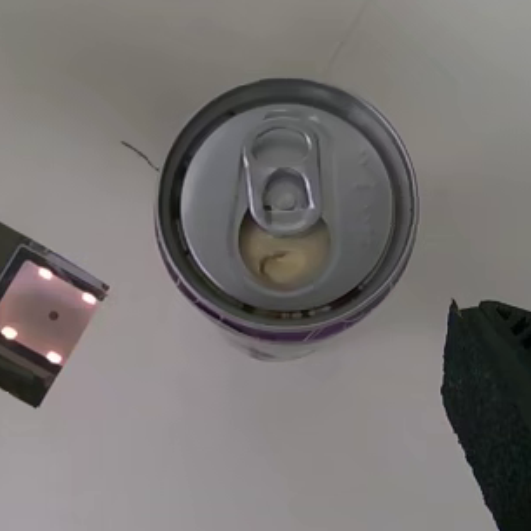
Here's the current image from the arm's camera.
The can has a depth from the camera of 14 cm.
To fit around the can, the fingers should spread 6 cm.
